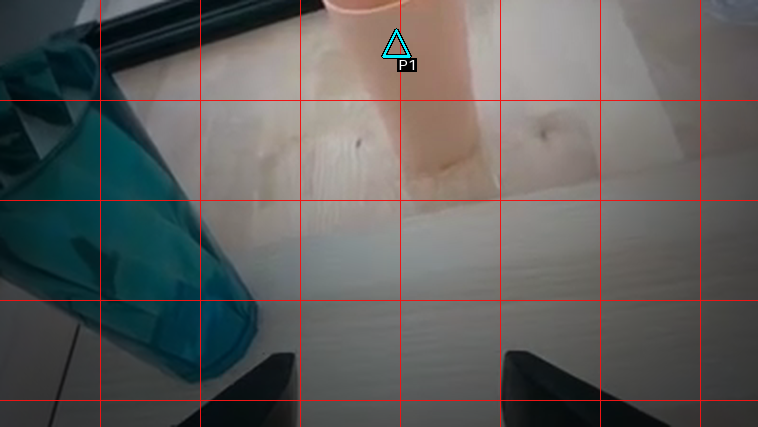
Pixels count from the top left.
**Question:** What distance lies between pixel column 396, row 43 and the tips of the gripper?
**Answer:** about 26.2 cm

